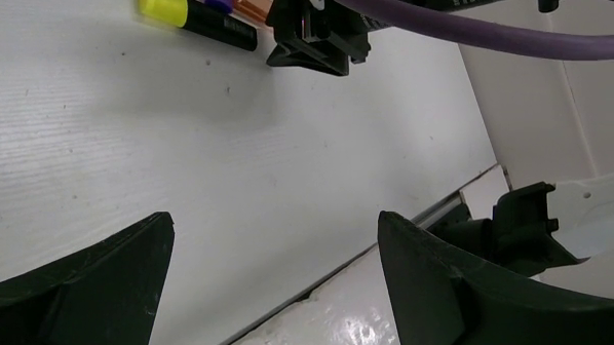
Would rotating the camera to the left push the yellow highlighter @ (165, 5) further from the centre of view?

No

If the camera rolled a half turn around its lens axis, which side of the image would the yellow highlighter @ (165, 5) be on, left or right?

Right

